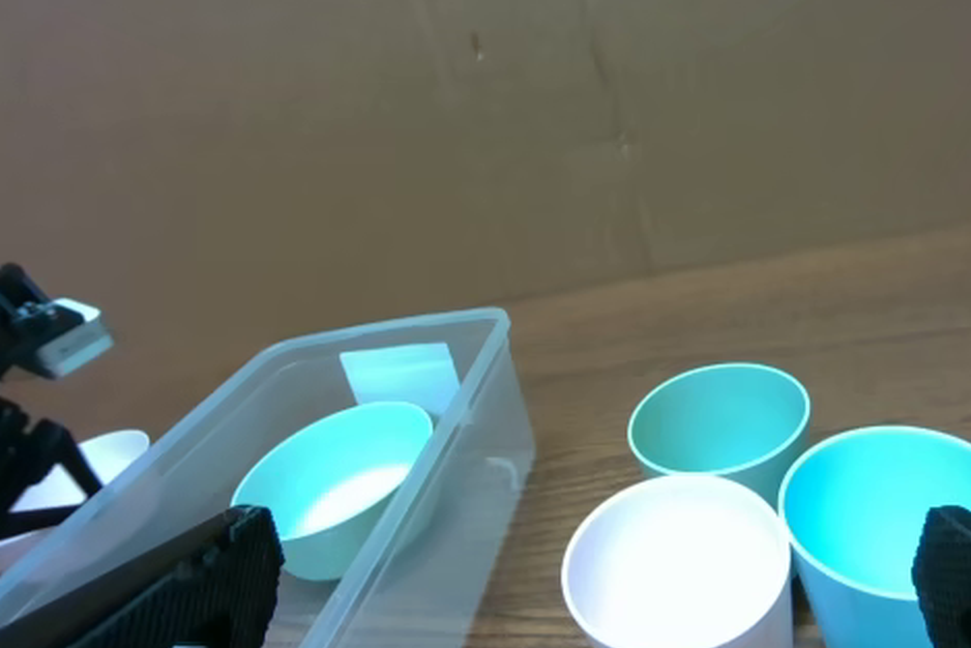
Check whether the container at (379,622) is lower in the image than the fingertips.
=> yes
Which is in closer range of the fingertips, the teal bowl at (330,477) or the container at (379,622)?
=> the container
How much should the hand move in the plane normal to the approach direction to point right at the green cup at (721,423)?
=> right 64 mm, then down 120 mm
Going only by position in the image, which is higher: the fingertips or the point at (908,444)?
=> the point at (908,444)
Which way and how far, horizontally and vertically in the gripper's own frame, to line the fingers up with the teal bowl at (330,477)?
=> left 169 mm, then down 213 mm
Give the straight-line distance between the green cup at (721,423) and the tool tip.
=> 243 mm
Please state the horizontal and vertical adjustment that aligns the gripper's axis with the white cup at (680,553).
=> right 32 mm, then down 109 mm
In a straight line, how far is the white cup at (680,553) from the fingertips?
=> 155 mm
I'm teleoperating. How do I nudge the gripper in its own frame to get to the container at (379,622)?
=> left 78 mm, then down 141 mm, then forward 104 mm
